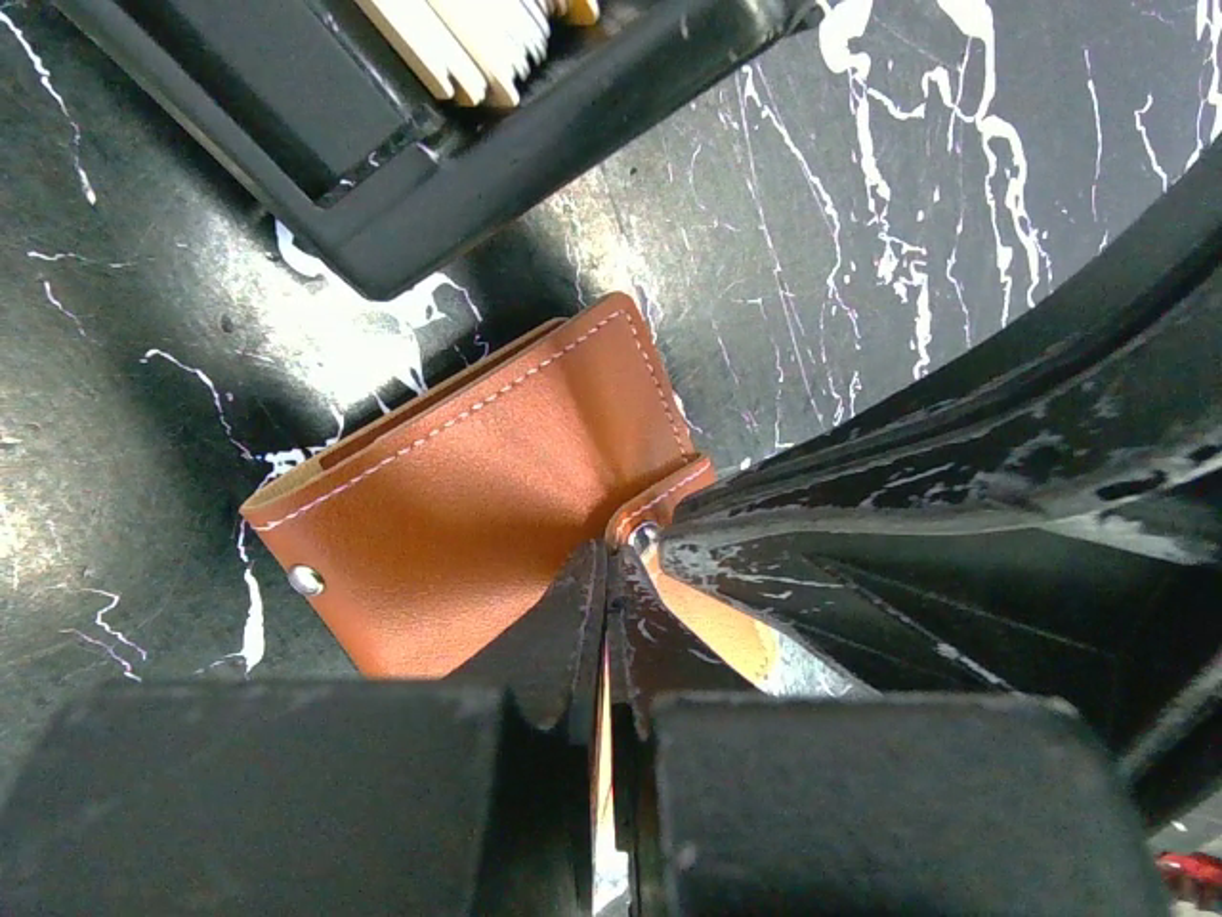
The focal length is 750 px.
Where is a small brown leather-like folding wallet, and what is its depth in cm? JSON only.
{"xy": [430, 526], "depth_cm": 13.1}
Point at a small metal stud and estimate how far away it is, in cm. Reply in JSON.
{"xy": [302, 577], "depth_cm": 12.3}
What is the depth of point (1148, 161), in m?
0.26
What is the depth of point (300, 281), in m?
0.13
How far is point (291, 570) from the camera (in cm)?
12.3
